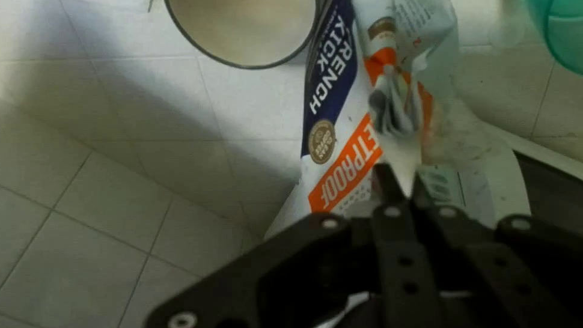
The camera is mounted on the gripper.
Query: Depth estimate for the spot at (499,287), please. (in cm)
Result: 8.8 cm.
Query: i need the depth for the spot at (526,79)
(in cm)
Result: 39.0 cm.
Query: How far is the spot at (268,171) to the spot at (526,79)? (in cm)
Result: 28.6 cm.
Query: From the camera, how far is the spot at (38,310)? (in cm)
Result: 41.3 cm.
Query: How far off is the spot at (268,171) from whoever took this picture? (in cm)
Result: 52.0 cm.
